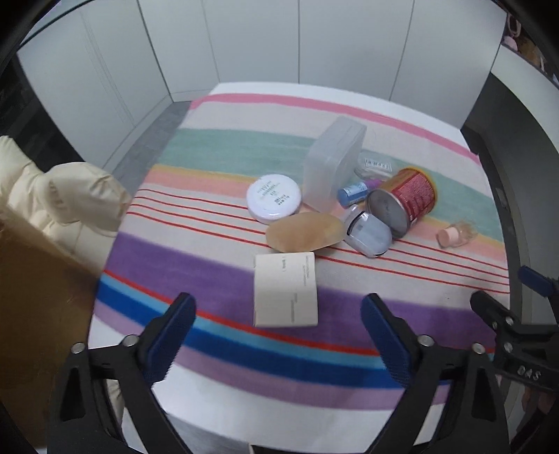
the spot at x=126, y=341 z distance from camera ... 62 millimetres
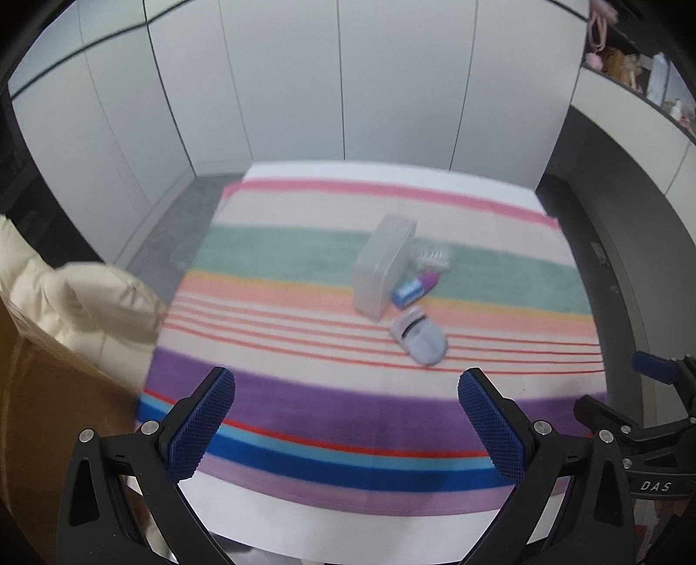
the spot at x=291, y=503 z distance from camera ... 173 millimetres
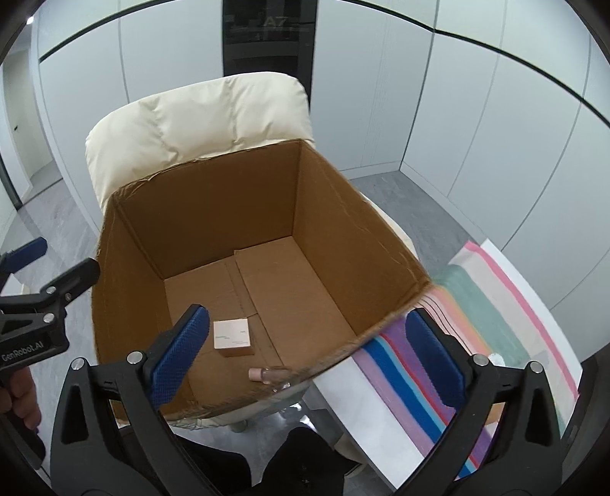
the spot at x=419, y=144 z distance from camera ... 1273 millimetres
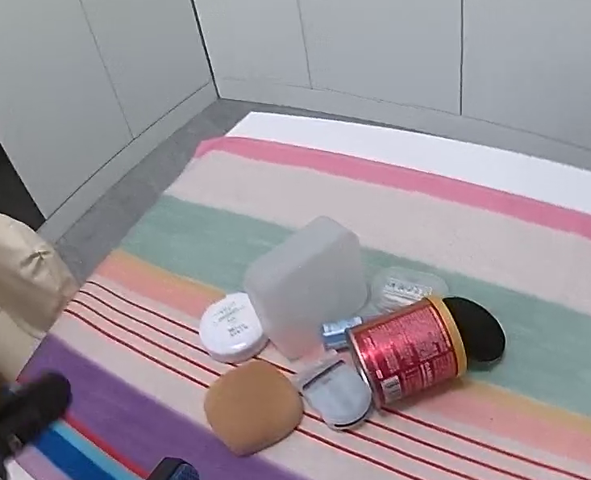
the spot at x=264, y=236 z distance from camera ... 456 millimetres
